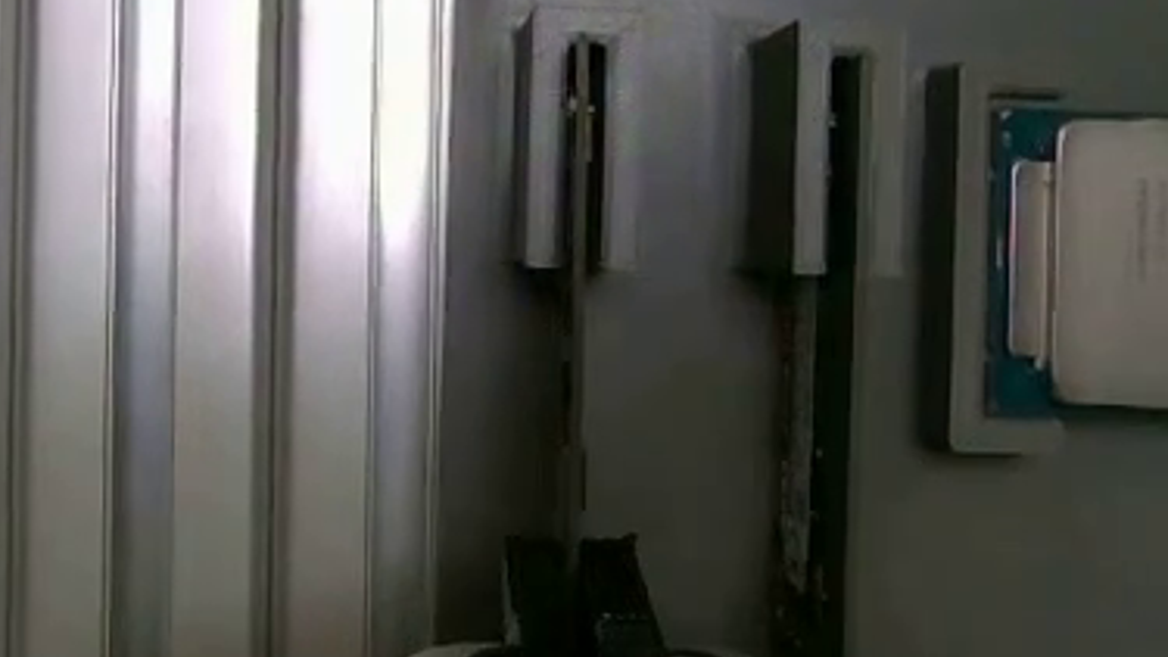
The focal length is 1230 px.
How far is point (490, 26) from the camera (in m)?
0.185
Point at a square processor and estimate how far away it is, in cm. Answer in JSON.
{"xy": [1163, 244], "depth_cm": 17.7}
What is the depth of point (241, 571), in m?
0.190
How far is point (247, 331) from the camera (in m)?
0.191
